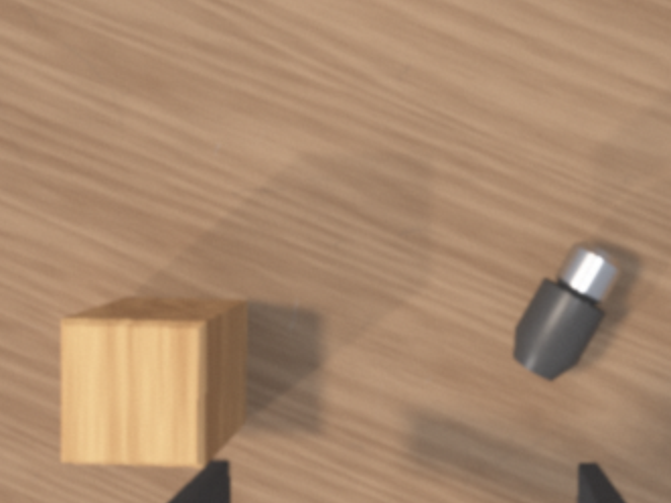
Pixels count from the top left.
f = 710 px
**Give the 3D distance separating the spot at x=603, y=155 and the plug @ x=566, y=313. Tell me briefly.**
Around 4.7 cm.

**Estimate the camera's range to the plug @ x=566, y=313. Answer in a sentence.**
It's about 17.8 cm away.

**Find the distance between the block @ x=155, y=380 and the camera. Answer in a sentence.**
It's roughly 18.2 cm from the lens.

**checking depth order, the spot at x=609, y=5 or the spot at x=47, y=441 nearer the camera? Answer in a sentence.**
That would be the spot at x=609, y=5.

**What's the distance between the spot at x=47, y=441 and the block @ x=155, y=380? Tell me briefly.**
About 6.7 cm, straight-line.

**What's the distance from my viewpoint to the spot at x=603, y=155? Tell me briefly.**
Roughly 19.0 cm from the viewpoint.

